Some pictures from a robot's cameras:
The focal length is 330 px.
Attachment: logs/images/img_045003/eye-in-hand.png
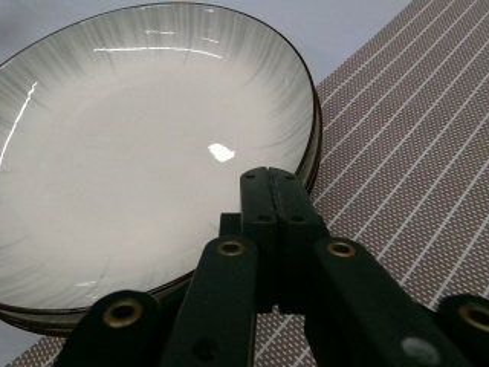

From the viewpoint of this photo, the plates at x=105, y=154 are 8 inches away.
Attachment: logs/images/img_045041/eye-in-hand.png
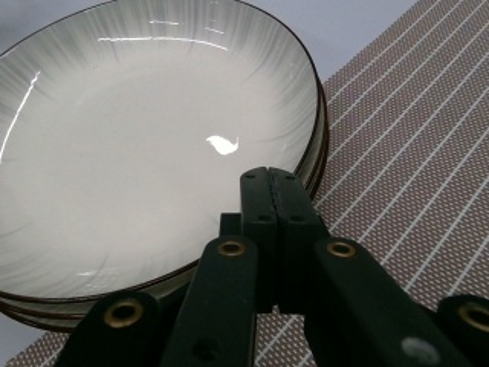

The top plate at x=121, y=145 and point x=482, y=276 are 8 inches apart.
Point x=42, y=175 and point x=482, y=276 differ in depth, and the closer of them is point x=482, y=276.
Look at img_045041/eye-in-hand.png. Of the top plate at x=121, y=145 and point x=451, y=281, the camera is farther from the top plate at x=121, y=145.
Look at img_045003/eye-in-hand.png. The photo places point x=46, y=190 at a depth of 7 inches.
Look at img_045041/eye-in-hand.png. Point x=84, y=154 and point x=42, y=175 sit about 1 inch from each other.
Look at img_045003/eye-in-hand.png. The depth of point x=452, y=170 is 6 inches.
